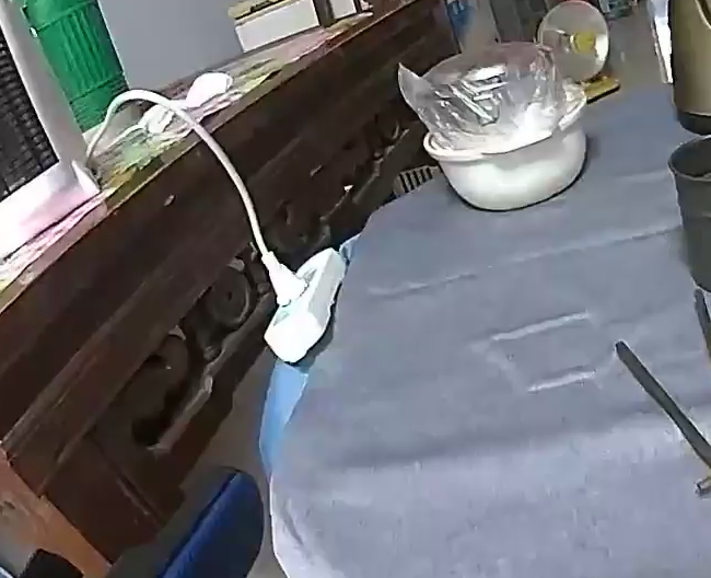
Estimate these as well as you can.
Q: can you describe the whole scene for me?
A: a table with a grey cloth has a white bowl with clear plastic in it near the back, and a white power block with a cord plugged in at its left edge. the cord arches over to a dark carved wooden piece on the left, which has a patterned cover and a few things on top. there's also something green and ridged in the upper left, a bit of blue at the bottom, and dark objects along the right edge.
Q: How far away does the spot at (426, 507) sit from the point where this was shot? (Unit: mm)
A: 398 mm.
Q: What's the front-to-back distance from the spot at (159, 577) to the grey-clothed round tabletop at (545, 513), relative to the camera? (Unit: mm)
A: 267 mm.
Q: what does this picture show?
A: it shows a table covered with a grey cloth, with a white bowl and a power strip on it, next to a piece of dark carved wooden furniture.
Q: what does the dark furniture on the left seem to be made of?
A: it looks like it's made of dark carved wood.
